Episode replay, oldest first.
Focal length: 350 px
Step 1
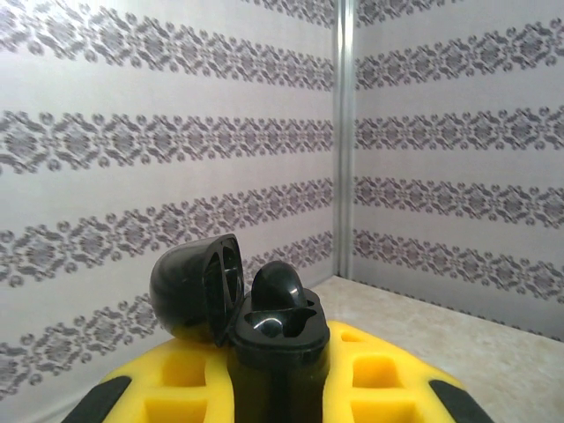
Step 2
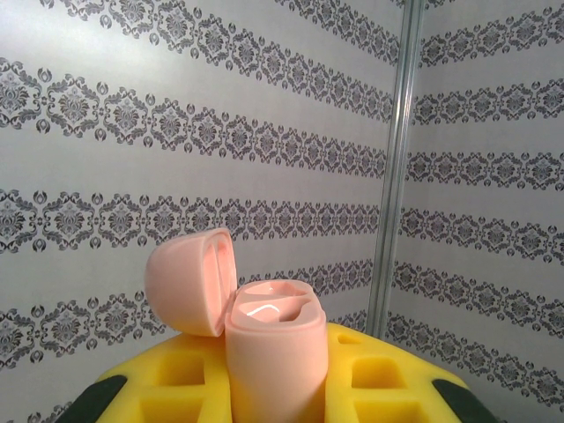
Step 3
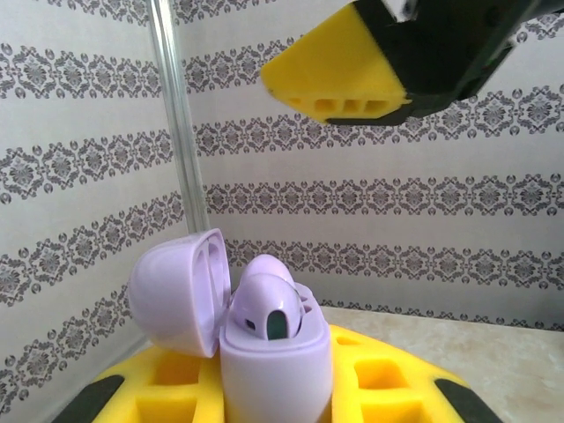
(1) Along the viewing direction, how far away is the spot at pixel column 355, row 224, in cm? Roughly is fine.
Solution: 69 cm
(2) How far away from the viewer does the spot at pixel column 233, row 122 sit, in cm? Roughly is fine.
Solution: 72 cm
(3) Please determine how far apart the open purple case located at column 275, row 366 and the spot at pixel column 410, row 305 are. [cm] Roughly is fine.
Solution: 71 cm
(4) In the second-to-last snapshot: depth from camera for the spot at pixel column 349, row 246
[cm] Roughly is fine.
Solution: 80 cm
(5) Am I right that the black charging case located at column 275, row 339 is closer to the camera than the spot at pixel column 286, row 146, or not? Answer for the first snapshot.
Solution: Yes
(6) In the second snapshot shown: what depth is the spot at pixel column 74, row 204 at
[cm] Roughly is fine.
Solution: 42 cm
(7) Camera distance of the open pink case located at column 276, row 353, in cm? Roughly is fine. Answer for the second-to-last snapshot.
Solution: 6 cm
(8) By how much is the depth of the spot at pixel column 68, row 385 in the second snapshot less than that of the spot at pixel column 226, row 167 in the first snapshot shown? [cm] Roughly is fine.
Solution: 18 cm
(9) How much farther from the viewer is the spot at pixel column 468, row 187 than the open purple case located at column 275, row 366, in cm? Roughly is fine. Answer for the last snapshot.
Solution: 53 cm
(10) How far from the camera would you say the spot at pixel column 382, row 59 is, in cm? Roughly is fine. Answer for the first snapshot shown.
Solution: 74 cm
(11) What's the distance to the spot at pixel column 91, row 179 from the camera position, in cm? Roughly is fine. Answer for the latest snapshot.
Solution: 58 cm
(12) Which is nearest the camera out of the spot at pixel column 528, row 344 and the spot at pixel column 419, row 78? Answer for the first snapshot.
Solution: The spot at pixel column 528, row 344
